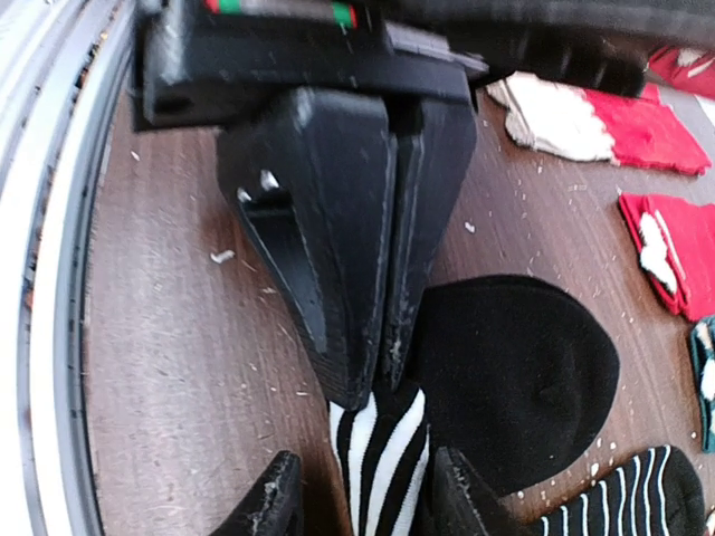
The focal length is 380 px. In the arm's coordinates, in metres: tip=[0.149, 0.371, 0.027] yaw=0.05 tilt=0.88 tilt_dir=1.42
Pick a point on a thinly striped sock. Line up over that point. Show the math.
Thinly striped sock: pixel (651, 496)
Going straight down, the gripper lands at: (369, 468)
Offset right in the picture ≈ 0.137 m
Offset up in the picture ≈ -0.038 m
Picture right, in the arm's axes = (cos(yaw), sin(yaw)) = (cos(0.05), sin(0.05)) = (0.999, 0.050)
Picture up, in the arm's axes = (-sin(yaw), cos(yaw)) = (-0.050, 0.999)
Move = offset right × picture right + offset up × picture up = 0.137 × (0.999, 0.050) + (-0.038) × (-0.050, 0.999) = (0.139, -0.031) m
Target = tip + move = (0.149, 0.371) + (0.139, -0.031) = (0.288, 0.340) m
Distance to move = √(0.139² + (-0.031)²) = 0.142 m
Already lined up (within 0.02 m)? 0.142 ≥ 0.02, so no
